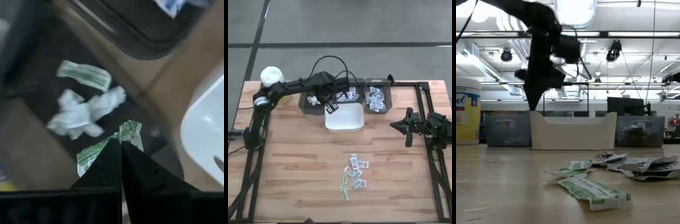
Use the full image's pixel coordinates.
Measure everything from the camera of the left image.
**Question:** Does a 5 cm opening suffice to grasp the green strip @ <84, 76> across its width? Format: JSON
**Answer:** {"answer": true}

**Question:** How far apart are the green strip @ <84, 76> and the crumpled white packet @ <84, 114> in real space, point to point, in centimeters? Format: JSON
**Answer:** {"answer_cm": 4.3}

